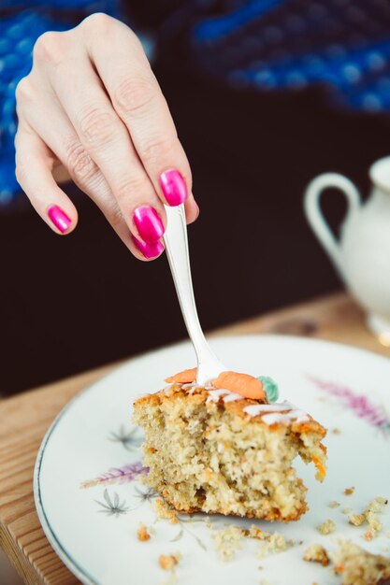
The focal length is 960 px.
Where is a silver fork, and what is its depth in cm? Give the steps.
Location: (186, 293)
Edges: (166, 206), (209, 381)
Apparent size = √((209 - 166)² + (381 - 206)²) = 180 px
True size ≈ 7.5 cm
Distance = focal length · true size / apparent size = 960 · 7.5 / 180 = 40.0 cm
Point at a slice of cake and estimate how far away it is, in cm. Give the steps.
Location: (227, 447)
Edges: (134, 419), (323, 475)
Apparent size = √((323 - 134)² + (475 - 419)²) = 197 px
True size ≈ 7.7 cm
Distance = focal length · true size / apparent size = 960 · 7.7 / 197 = 37.5 cm
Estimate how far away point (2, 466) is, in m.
0.414
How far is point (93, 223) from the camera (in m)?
0.585
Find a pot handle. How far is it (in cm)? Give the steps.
Location: (319, 216)
Edges: (329, 173), (339, 273)
Apparent size = √((339 - 329)² + (273 - 173)²) = 100 px
True size ≈ 5.6 cm
Distance = focal length · true size / apparent size = 960 · 5.6 / 100 = 53.8 cm
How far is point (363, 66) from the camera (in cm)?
58.0
